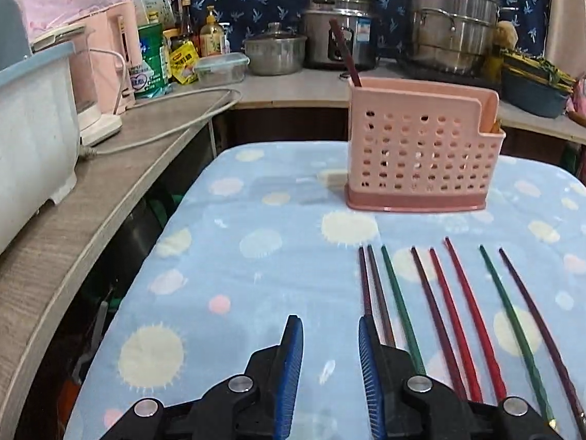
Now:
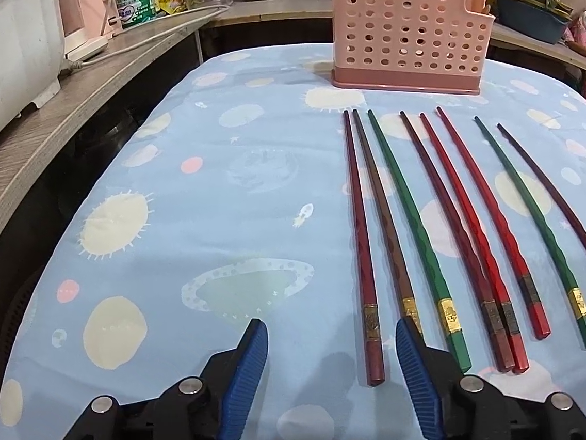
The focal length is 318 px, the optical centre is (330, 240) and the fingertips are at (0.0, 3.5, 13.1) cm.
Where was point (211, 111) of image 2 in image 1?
[231, 233]
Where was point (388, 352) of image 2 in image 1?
out of view
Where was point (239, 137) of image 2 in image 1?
[261, 274]
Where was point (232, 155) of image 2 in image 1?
[257, 298]
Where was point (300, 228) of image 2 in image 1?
[325, 384]
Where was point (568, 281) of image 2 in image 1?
[544, 416]
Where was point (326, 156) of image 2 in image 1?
[344, 305]
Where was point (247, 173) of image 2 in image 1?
[273, 323]
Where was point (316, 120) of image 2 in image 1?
[333, 257]
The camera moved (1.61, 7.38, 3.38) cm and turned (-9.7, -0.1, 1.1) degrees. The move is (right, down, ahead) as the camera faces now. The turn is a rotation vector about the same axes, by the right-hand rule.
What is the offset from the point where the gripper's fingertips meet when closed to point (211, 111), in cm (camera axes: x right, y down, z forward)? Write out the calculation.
Match in image 1: (231, 233)
Lens distortion: too large to triangulate
Depth by eye ≈ 29.7 cm
Right of the camera ≈ -12.5 cm
Down from the camera ≈ -13.5 cm
Offset = (right, down, depth) - fingertips = (-12.5, -13.5, 29.7) - (0.0, 3.5, 13.1) = (-12.5, -17.0, 16.6) cm
Between the fingers? no
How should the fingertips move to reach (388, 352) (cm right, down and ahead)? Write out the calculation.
Match in image 1: out of view, so can't triangulate
Depth by eye ≈ 14.4 cm
Right of the camera ≈ 2.8 cm
Down from the camera ≈ 5.4 cm
Offset = (right, down, depth) - fingertips = (2.8, 5.4, 14.4) - (0.0, 3.5, 13.1) = (2.8, 1.9, 1.3) cm
Between the fingers? no
